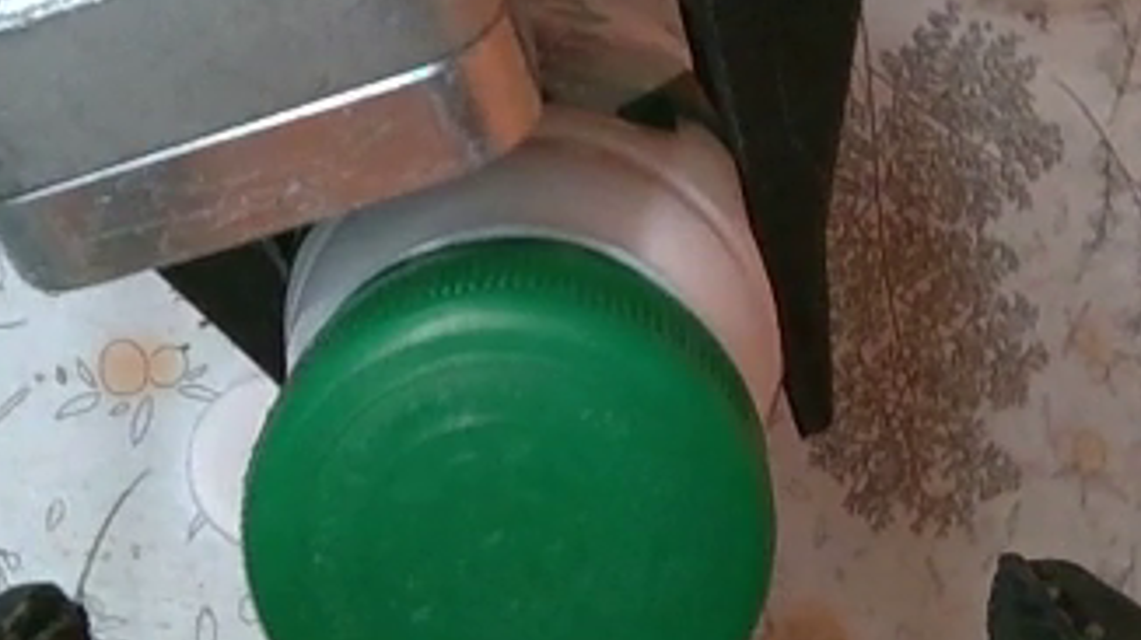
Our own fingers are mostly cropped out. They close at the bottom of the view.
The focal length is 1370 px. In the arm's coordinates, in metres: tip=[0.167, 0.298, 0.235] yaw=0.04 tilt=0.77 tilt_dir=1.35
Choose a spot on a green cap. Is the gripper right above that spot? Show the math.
Green cap: at (505, 536)
Spot straight below the gripper: (525, 632)
Error right in the image ≈ -0.002 m
Error up in the image ≈ 0.007 m
Image right, in the arm's axes = (cos(yaw), sin(yaw)) = (cos(0.04), sin(0.04)) = (0.999, 0.040)
Image up, in the arm's axes = (-sin(yaw), cos(yaw)) = (-0.040, 0.999)
Move = error right × image right + error up × image up = -0.002 × (0.999, 0.040) + 0.007 × (-0.040, 0.999) = (-0.002, 0.007) m
New position = tip + move = (0.167, 0.298) + (-0.002, 0.007) = (0.165, 0.305) m
Distance to move = √((-0.002)² + 0.007²) = 0.007 m
Lined up (within 0.02 m)? 0.007 < 0.02, so yes
